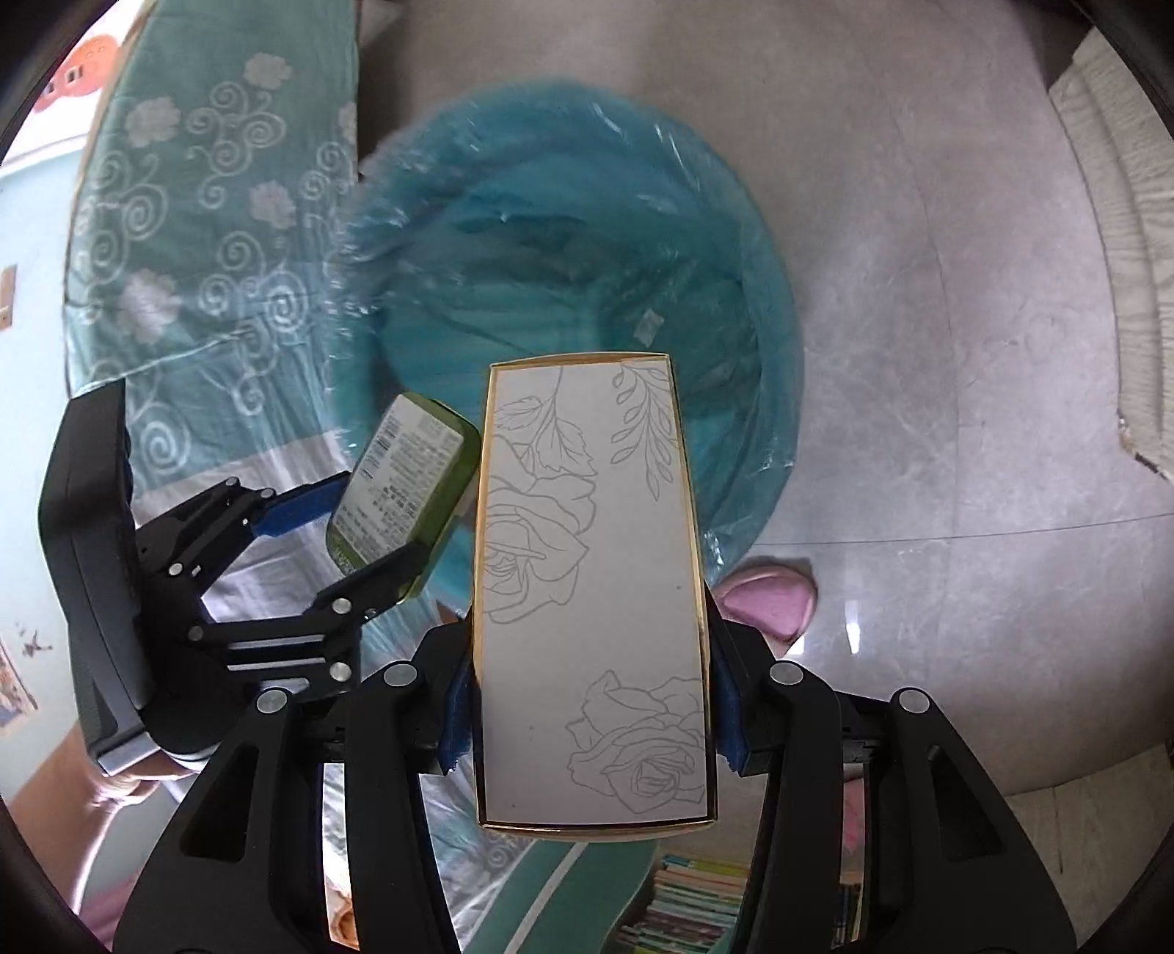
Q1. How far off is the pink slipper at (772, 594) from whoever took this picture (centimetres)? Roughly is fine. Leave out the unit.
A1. 41

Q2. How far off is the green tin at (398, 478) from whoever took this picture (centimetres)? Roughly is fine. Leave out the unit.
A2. 18

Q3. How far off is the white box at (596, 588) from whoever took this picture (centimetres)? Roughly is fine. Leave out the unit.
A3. 9

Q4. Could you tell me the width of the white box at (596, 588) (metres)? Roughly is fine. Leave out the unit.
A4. 0.05

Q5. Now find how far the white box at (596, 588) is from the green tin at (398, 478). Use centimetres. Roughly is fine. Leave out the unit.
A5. 13

